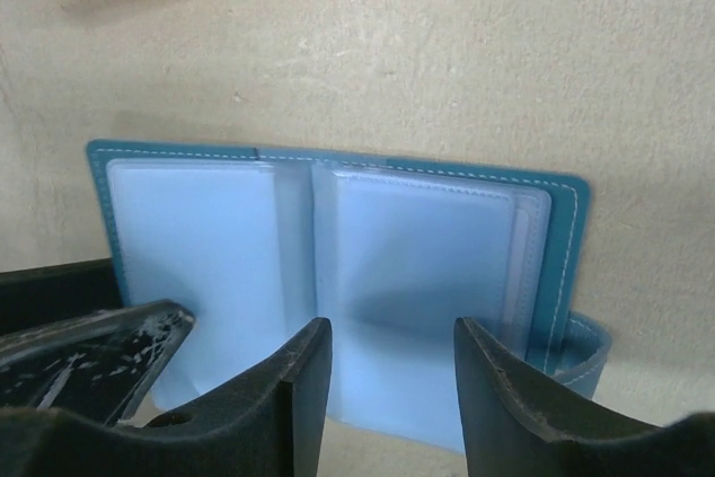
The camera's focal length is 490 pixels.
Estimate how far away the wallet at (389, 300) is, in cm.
16.9
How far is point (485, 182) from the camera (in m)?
0.14
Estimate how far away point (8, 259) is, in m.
0.22
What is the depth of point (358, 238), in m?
0.15
